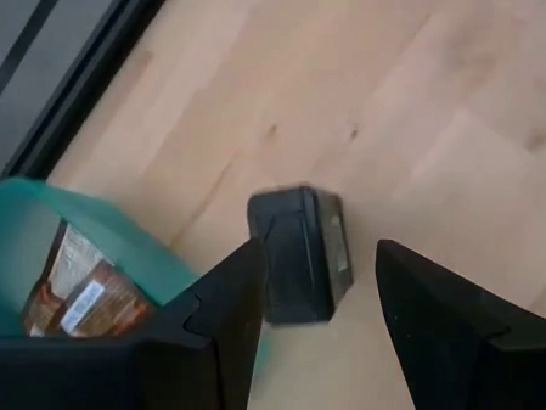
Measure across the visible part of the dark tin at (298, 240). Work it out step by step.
Real span: about 5.5 cm
Edges: (290, 188), (311, 322)
Apparent span = sqrt((311 - 290)^2 + (322 - 188)^2) = 136 px
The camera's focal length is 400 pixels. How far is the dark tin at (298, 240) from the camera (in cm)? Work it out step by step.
Distance = focal length * real span / apparent span = 400 * 5.5 / 136 = 16.2 cm
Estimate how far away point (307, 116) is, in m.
0.24
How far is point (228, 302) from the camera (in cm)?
7.0
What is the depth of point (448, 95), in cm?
22.2
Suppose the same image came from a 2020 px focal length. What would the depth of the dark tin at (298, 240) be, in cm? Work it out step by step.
Distance = focal length * real span / apparent span = 2020 * 5.5 / 136 = 81.7 cm
